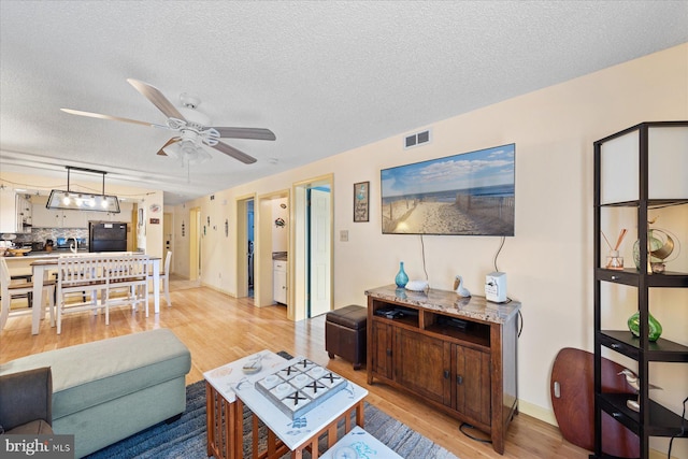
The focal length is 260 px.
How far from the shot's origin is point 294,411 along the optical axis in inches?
45.8

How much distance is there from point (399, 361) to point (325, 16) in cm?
230

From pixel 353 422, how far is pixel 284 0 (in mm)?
2463

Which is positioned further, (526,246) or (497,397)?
(526,246)

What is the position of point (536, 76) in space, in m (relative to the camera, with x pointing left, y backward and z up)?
(-1.28, -1.71, 1.01)

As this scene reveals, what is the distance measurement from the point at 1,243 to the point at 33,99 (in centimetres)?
549

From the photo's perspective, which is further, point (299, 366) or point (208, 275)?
point (208, 275)

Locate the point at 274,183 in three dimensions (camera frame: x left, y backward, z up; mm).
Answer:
(1196, -4445, 797)

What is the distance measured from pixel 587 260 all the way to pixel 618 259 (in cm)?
24

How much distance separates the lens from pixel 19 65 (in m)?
1.57

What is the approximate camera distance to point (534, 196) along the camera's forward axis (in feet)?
6.14

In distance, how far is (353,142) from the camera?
293 centimetres

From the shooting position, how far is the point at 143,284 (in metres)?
4.29

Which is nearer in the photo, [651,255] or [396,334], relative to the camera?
[651,255]

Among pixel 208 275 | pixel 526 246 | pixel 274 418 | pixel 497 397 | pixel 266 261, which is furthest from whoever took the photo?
pixel 208 275

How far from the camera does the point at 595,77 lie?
5.44 feet

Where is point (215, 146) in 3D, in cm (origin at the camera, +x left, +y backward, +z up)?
(110, -221, 71)

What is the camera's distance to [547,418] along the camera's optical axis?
181cm

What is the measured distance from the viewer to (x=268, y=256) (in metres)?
4.84

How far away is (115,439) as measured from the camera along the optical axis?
5.03 feet

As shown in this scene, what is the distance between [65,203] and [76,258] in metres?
1.35

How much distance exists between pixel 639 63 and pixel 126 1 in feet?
9.00

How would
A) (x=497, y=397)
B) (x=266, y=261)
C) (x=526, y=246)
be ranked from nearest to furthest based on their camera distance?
(x=497, y=397), (x=526, y=246), (x=266, y=261)
